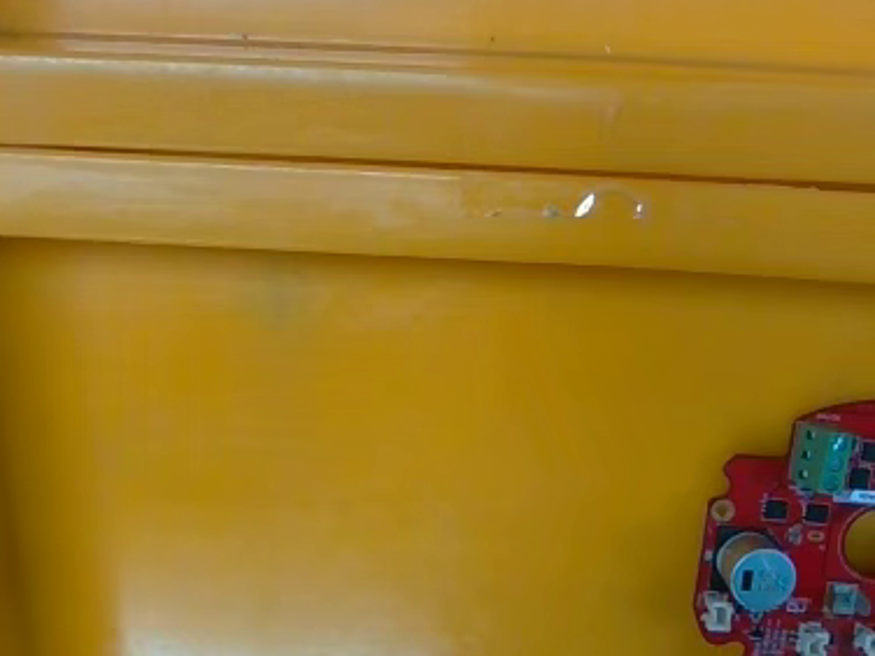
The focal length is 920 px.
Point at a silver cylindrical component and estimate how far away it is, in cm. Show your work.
Location: (757, 575)
Endpoints: (725, 542), (784, 601)
Apparent size = √((784 - 725)² + (601 - 542)²) = 83 px
Actual size ≈ 2.0 cm
Distance = focal length × actual size / apparent size = 920 × 2.0 / 83 = 22.2 cm
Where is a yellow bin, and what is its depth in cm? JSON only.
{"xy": [345, 296], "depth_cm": 22.9}
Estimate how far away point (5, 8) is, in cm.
20.8
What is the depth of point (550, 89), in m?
0.149
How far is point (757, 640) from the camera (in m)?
0.244
